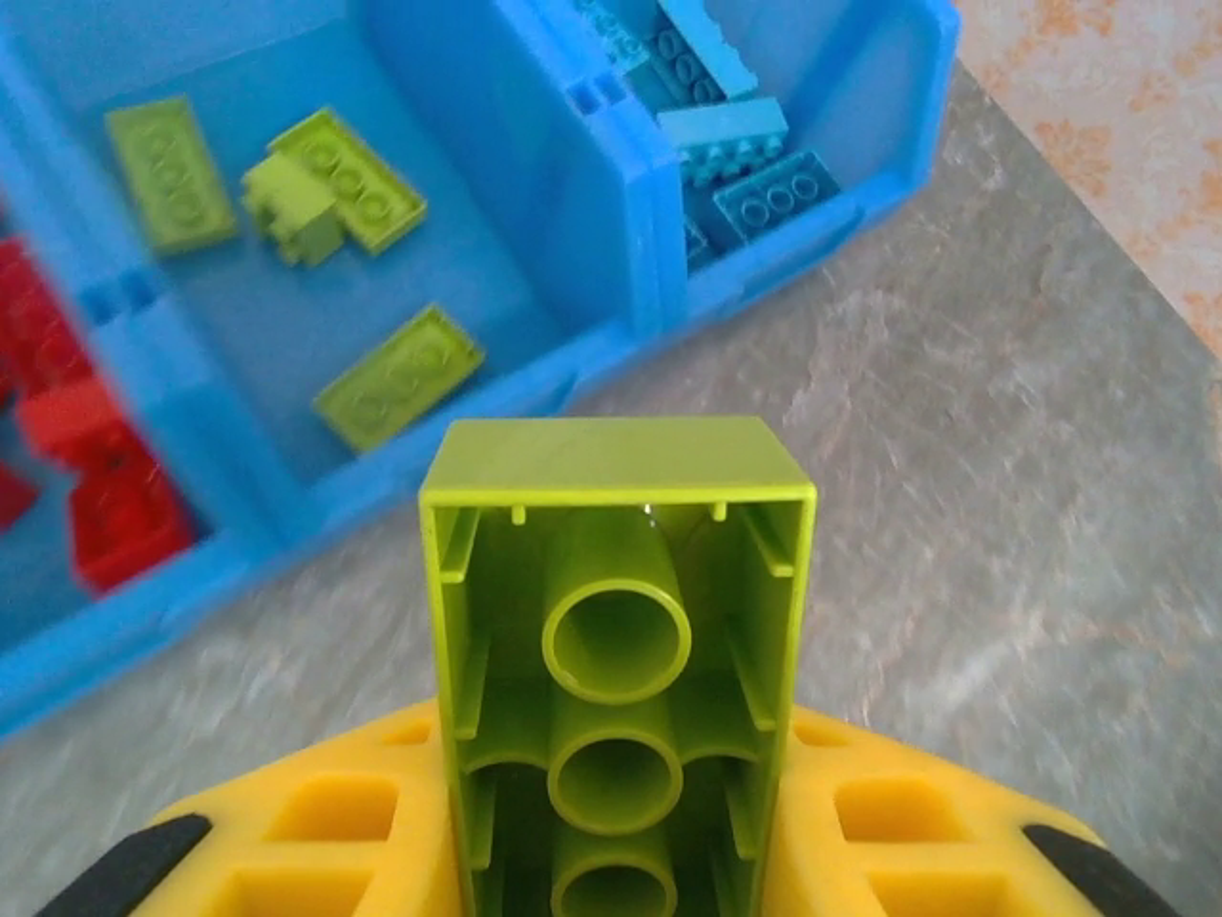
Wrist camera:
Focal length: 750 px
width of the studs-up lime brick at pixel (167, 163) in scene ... 33 mm.
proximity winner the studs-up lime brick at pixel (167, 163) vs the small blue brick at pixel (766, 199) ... The studs-up lime brick.
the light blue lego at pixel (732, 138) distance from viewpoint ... 345 mm.
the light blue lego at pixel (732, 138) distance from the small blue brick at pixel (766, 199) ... 32 mm.
